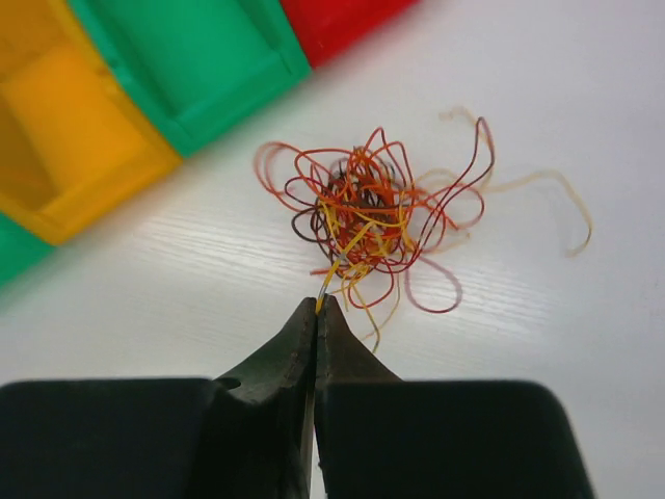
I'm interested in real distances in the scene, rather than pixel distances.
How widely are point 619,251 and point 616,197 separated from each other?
0.04 m

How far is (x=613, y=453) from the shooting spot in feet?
0.99

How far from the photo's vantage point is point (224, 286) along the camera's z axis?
330 mm

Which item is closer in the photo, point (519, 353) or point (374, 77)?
point (519, 353)

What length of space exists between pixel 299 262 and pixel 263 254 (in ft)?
0.10

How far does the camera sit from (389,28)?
1.122 ft

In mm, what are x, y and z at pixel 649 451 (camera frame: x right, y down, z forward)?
(233, 147, 300)

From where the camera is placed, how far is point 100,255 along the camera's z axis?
0.34m

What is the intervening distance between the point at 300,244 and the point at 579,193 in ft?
0.73

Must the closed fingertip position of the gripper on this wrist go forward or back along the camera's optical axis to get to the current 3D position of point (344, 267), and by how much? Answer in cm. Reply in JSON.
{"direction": "forward", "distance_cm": 17.4}

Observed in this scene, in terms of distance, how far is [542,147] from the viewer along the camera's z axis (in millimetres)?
326

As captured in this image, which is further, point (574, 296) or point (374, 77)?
point (374, 77)

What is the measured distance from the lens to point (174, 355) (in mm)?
327

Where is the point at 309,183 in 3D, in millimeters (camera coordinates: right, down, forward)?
(-21, -56, 333)

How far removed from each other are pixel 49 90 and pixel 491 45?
37.9 cm

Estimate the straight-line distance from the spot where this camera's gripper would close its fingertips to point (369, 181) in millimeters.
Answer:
188

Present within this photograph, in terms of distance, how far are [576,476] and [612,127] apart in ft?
1.24

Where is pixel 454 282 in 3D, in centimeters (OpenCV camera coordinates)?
(9.3, 2.3, 32.0)

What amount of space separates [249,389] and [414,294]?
263mm

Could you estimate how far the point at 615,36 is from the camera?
33.0cm

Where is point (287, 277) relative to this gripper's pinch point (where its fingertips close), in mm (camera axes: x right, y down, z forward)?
(-33, 0, 179)

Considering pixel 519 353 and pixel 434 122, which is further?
pixel 434 122

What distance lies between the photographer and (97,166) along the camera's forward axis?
34.3 cm

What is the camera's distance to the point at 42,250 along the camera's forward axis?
313 mm

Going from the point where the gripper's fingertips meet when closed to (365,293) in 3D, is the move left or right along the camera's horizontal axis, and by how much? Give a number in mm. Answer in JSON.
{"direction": "right", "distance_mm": 29}
